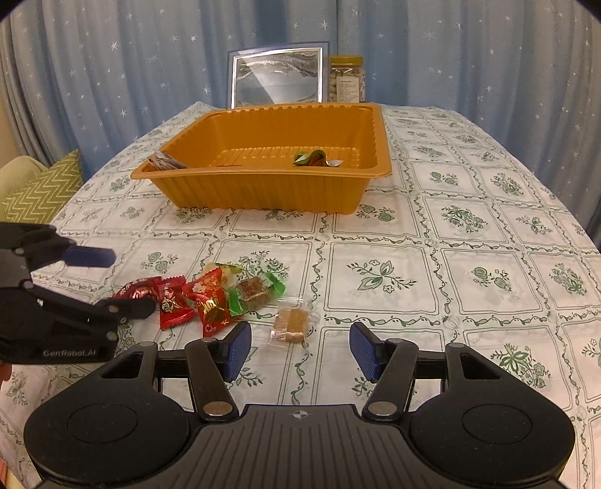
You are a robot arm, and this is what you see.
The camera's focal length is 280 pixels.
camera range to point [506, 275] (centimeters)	19.6
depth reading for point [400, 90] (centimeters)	64.7
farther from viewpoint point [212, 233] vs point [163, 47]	point [163, 47]
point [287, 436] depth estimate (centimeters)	4.8
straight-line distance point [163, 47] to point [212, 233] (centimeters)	77.3
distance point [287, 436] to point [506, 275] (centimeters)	23.6
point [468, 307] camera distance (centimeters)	17.9
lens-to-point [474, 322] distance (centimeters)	16.9
